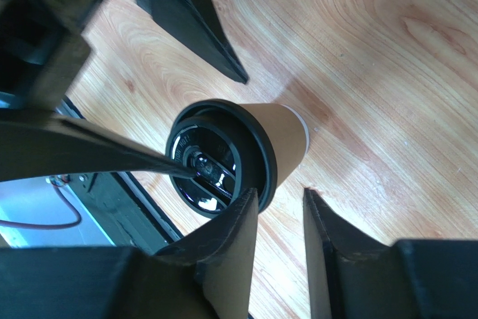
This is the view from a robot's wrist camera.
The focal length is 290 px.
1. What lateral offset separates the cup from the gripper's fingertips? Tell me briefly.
About 2 cm to the left, I think.
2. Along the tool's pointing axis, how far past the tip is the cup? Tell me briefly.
4 cm forward.
